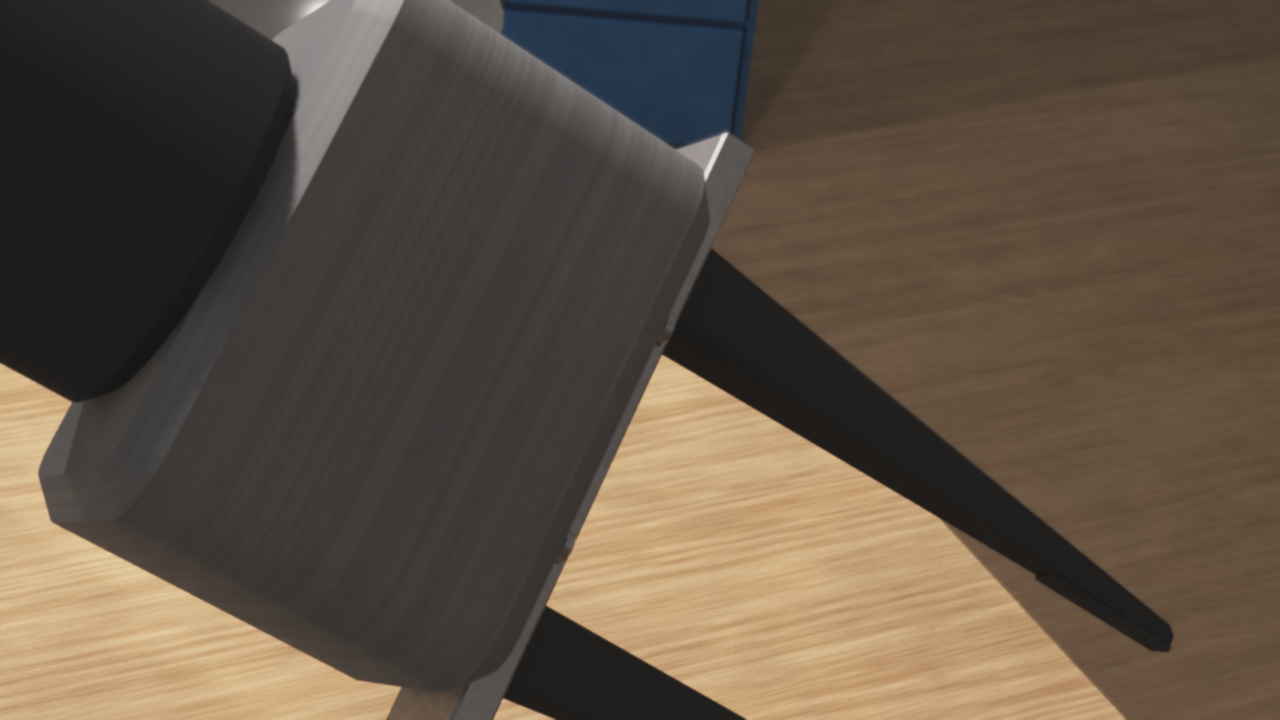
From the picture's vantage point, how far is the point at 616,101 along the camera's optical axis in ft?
9.11

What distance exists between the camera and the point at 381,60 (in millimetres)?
294

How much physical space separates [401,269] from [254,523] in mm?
38

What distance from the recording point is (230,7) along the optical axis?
0.87 metres

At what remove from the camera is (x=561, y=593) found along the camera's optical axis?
0.61 metres

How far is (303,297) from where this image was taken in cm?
28.7

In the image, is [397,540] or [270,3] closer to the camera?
[397,540]

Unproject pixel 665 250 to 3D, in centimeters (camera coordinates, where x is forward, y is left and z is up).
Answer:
(31.1, -0.4, 1.5)

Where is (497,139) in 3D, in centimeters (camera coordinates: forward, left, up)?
(30.1, 1.9, 2.9)

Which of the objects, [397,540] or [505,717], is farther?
[505,717]

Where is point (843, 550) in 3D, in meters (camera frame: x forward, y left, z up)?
(0.638, -0.057, -0.054)

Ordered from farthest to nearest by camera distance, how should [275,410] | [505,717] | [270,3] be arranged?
[270,3] → [505,717] → [275,410]

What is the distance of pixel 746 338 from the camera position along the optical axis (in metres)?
0.34

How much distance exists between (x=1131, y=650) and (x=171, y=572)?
1838 millimetres

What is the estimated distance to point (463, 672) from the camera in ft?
0.97

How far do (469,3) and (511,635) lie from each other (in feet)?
1.88

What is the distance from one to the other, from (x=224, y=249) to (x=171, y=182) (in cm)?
1.1

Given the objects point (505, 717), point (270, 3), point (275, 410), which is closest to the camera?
point (275, 410)

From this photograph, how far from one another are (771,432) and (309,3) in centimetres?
30.0

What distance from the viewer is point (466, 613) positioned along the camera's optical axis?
294mm

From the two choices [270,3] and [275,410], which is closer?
[275,410]

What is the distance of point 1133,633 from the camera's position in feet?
1.23

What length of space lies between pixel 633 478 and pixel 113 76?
392 mm
